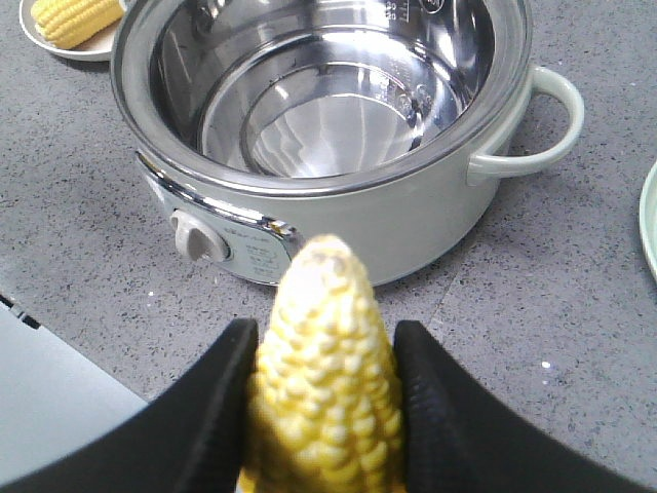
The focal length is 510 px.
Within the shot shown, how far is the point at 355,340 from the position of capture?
8.8 centimetres

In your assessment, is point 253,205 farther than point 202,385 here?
Yes

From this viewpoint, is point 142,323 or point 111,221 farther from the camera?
point 111,221

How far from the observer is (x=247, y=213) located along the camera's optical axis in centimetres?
25.3

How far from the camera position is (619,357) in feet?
1.013

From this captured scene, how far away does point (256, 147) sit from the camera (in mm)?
384

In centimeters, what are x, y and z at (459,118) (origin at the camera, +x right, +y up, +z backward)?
(6.7, 5.6, -25.7)

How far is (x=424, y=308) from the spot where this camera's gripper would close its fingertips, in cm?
22.9

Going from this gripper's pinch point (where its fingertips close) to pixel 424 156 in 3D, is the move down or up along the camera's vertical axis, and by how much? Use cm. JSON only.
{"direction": "up", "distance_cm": 6.4}

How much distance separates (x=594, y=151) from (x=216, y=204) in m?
0.292

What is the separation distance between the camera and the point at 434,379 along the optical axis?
89mm

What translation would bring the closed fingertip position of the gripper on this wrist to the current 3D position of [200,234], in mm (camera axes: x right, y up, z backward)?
(-68, 26, -153)

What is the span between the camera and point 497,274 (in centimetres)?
34.4

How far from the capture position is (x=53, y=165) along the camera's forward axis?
0.441 metres

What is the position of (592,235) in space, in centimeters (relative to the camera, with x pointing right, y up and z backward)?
(18.4, -0.5, -35.0)

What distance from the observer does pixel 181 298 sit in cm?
36.4

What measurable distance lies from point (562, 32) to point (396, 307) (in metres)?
0.297

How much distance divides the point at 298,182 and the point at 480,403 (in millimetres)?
174

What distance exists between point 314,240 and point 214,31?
31.7cm

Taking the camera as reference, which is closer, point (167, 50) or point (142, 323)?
point (167, 50)

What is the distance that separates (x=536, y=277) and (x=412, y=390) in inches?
10.67

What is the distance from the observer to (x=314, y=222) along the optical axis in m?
0.254

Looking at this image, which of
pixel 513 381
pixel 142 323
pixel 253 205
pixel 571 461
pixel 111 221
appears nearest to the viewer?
pixel 571 461

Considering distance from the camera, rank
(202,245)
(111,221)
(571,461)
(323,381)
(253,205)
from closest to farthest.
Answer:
(571,461), (323,381), (253,205), (202,245), (111,221)

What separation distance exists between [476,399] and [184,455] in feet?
0.153

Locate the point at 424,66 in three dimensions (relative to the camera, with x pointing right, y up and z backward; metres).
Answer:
(0.071, 0.117, -0.365)

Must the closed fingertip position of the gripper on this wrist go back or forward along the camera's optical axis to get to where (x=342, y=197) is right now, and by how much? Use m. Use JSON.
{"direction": "forward", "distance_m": 0.121}
